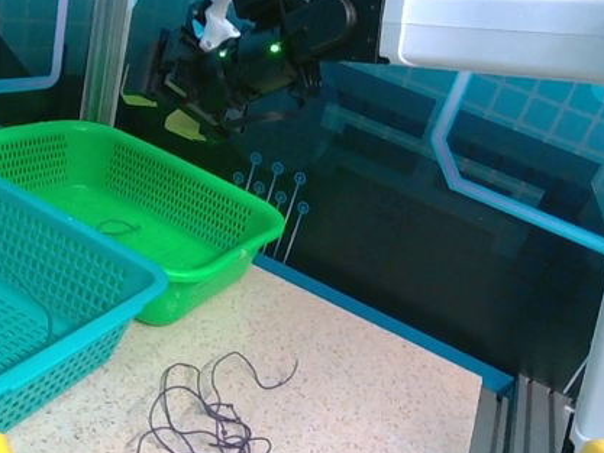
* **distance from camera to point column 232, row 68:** 0.49 meters
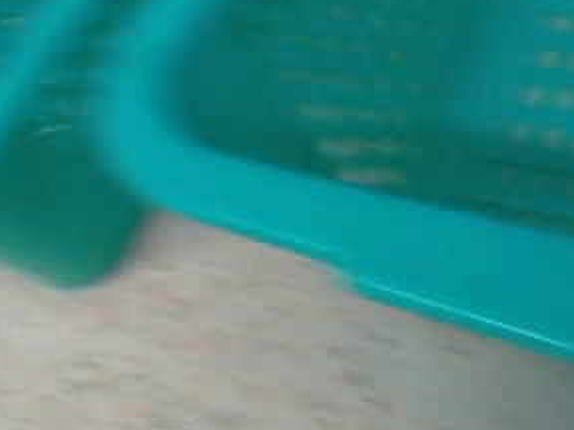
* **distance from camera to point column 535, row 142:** 0.24 meters
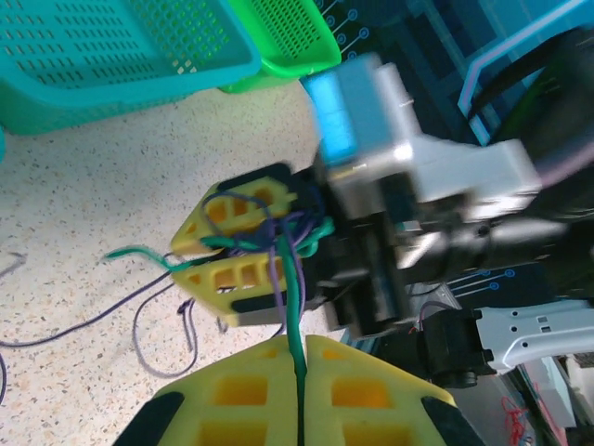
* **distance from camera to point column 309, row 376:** 0.07 meters
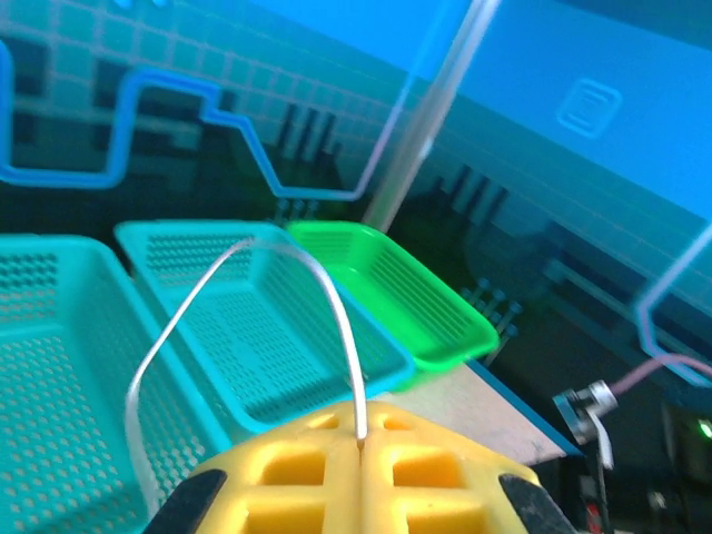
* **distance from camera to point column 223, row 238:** 0.65 meters
